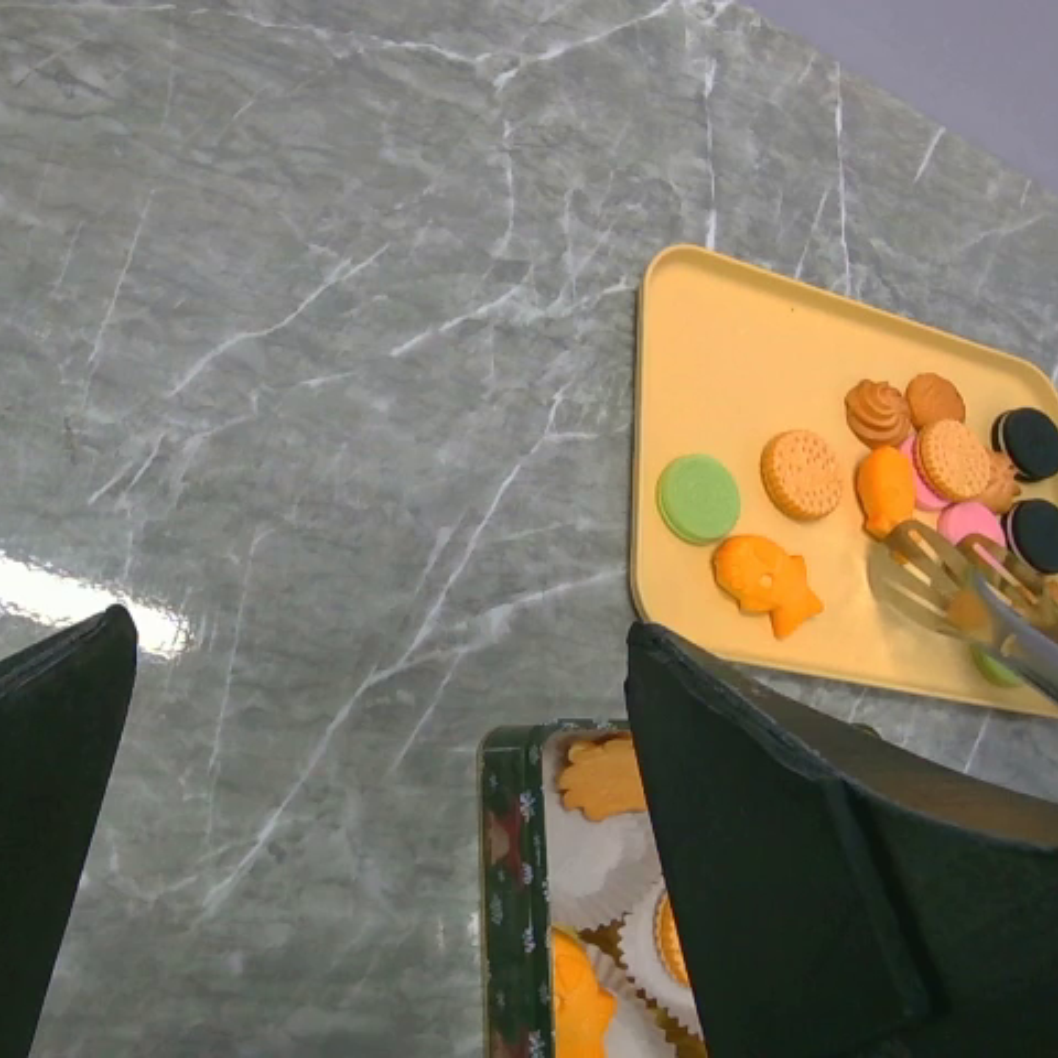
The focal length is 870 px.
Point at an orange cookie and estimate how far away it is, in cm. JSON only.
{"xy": [803, 486], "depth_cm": 44.7}
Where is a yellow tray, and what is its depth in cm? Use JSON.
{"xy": [754, 353], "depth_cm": 47.4}
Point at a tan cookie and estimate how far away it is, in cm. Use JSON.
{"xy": [598, 781], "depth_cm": 35.9}
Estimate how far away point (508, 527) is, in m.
0.398
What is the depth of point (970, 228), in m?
0.570
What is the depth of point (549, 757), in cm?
36.3
